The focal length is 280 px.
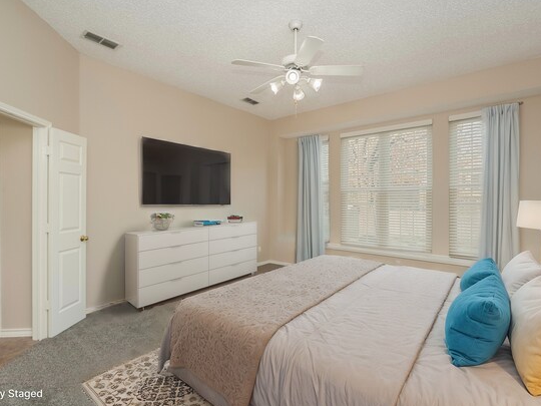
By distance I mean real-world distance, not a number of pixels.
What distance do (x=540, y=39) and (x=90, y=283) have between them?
17.9 feet

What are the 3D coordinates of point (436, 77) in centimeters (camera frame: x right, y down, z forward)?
(216, -163, 361)

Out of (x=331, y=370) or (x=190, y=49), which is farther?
(x=190, y=49)

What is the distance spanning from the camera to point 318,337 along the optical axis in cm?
149

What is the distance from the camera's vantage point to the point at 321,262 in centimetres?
304

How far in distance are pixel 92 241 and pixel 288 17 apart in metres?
3.16

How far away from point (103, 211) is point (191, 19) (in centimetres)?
234

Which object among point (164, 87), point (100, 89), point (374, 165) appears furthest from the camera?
point (374, 165)

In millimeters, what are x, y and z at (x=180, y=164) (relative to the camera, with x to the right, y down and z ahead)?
(-1329, -565, 4136)

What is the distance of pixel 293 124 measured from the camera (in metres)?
5.28

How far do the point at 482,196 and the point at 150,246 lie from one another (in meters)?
4.23

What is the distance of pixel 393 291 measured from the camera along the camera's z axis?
219cm

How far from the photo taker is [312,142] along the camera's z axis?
5.18 m

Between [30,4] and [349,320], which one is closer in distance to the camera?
[349,320]

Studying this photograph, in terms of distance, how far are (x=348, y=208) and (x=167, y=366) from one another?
12.3ft

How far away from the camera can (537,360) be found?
1073mm

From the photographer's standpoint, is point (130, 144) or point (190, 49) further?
point (130, 144)

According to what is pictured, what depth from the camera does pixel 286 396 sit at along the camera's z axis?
135 centimetres

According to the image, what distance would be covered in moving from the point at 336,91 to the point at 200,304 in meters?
3.51

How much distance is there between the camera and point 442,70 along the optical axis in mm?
3432

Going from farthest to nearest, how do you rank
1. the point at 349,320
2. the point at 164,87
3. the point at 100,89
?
the point at 164,87 > the point at 100,89 > the point at 349,320

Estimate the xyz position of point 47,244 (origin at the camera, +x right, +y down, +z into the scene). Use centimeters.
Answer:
(-211, 39, 265)

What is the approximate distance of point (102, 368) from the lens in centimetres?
219
